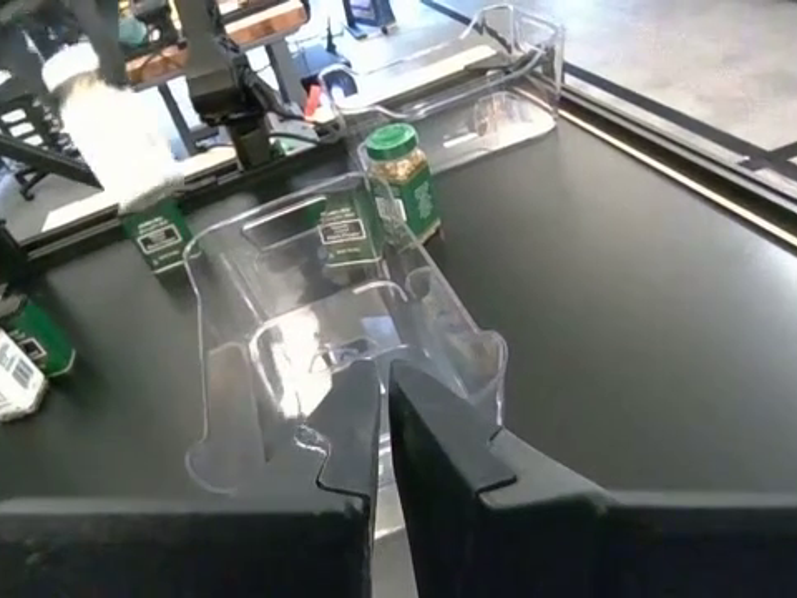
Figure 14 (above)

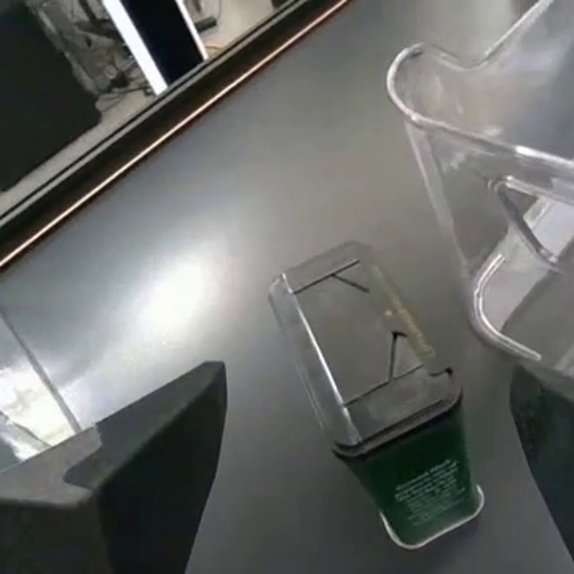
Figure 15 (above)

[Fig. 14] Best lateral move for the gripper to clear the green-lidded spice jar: right.
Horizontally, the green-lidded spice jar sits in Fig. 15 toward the right.
